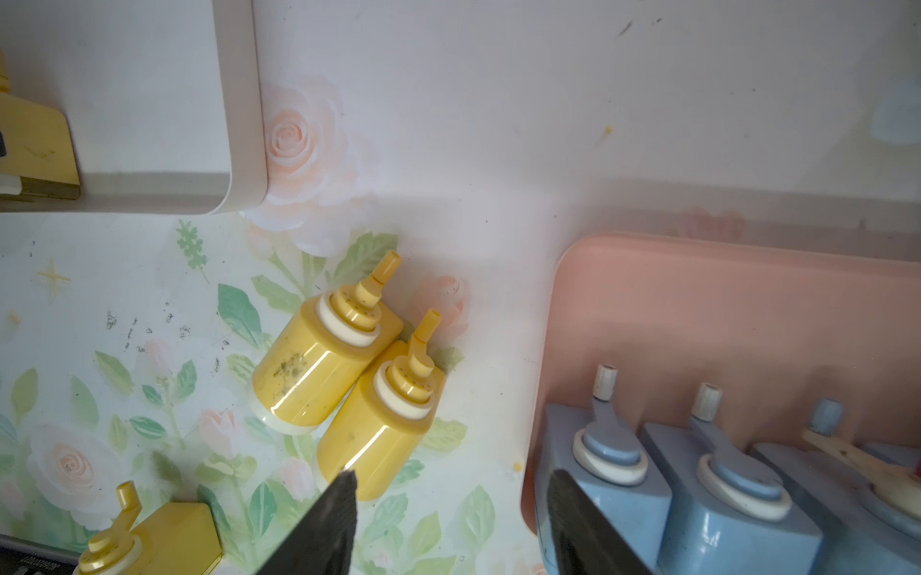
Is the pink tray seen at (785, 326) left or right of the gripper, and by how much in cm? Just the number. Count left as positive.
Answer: -20.5
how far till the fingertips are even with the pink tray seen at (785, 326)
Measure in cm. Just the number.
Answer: 11.1
